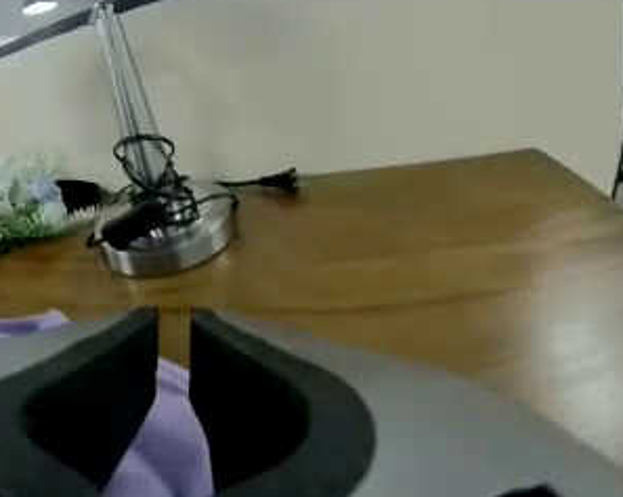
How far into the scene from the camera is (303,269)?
27.3 centimetres

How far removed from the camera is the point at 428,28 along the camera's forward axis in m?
0.32

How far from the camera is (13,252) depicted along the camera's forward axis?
0.28m

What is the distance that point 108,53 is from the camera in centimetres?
19.1

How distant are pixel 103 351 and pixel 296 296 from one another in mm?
182

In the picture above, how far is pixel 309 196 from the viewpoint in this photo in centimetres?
36.9

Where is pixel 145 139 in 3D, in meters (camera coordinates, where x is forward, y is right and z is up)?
(0.239, -0.141, 0.093)

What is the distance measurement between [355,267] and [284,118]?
20.1 centimetres

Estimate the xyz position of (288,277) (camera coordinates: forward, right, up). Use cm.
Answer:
(26.6, -1.8, -2.4)

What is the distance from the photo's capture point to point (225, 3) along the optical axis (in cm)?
27.8

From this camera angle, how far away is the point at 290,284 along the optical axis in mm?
260

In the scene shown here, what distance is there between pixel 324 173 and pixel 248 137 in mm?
106

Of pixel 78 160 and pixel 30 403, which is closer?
pixel 30 403

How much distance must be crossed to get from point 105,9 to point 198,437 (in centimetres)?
30.9

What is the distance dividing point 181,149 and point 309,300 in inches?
10.36

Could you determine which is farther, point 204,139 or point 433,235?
point 204,139

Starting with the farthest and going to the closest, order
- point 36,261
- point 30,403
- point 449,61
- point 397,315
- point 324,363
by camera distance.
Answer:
point 449,61 → point 36,261 → point 397,315 → point 324,363 → point 30,403

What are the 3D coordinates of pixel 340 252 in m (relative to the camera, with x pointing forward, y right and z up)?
(0.289, 0.025, -0.004)

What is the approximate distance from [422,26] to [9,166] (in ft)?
1.70

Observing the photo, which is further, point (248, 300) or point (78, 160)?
point (78, 160)

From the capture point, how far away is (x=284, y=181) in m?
0.37

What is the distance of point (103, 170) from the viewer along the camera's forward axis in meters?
0.38

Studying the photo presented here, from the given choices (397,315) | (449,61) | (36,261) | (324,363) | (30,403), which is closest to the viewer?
(30,403)
